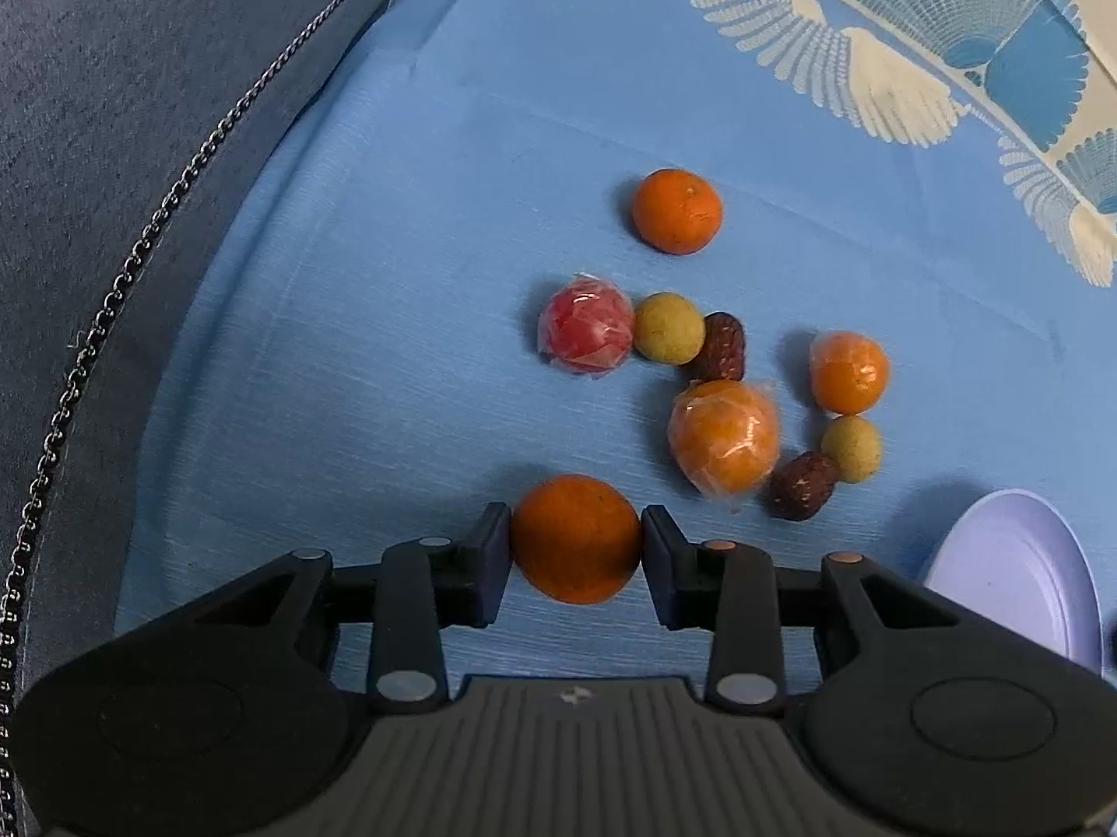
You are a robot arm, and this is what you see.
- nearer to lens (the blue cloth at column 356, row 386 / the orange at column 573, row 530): the orange
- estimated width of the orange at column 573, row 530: 3.4 cm
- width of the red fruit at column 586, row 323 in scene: 3.2 cm
